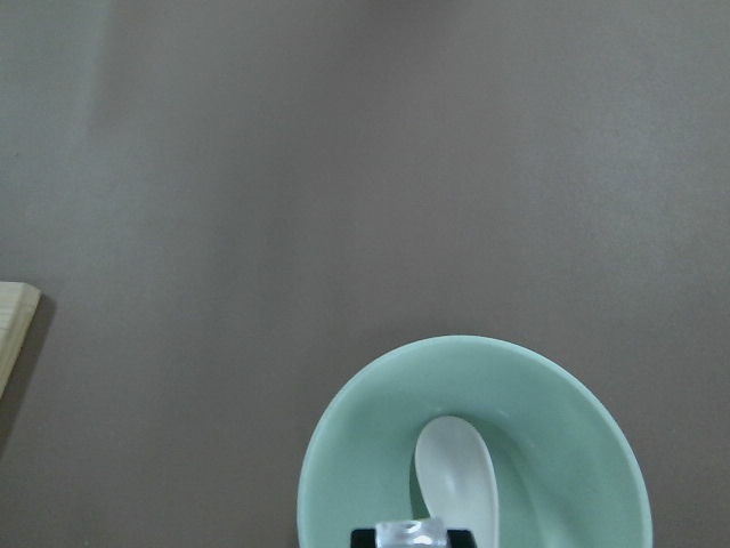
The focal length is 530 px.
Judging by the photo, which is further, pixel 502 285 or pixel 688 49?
pixel 688 49

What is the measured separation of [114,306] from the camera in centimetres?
35.2

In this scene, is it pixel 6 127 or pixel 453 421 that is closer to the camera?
pixel 453 421

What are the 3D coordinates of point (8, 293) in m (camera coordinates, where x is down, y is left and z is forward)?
(0.015, 0.247, 0.363)

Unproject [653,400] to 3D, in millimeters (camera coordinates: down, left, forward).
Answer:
(62, -140, 257)

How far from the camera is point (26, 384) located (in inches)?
13.49

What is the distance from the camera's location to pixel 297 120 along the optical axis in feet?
1.255

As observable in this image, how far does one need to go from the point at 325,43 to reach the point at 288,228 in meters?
0.162

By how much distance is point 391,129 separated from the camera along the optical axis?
1.180 feet

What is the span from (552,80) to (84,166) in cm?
35.3

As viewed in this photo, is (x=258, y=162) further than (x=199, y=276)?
Yes

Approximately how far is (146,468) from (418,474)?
159 millimetres

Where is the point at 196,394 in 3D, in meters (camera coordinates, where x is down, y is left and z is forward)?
(0.072, 0.100, 0.312)

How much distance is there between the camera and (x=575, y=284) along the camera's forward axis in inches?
11.36

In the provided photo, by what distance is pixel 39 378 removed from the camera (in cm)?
34.2

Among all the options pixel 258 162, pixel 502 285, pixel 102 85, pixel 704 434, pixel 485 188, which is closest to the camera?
pixel 704 434

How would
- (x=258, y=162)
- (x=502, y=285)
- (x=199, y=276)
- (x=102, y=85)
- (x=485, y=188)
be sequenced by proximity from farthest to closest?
(x=102, y=85), (x=258, y=162), (x=199, y=276), (x=485, y=188), (x=502, y=285)

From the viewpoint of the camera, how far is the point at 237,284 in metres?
0.337

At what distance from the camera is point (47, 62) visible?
480 millimetres

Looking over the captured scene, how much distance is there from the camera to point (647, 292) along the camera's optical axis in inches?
10.96

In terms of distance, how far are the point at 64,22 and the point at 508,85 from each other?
425 mm

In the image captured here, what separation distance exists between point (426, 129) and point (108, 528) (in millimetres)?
306

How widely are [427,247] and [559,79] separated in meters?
0.146
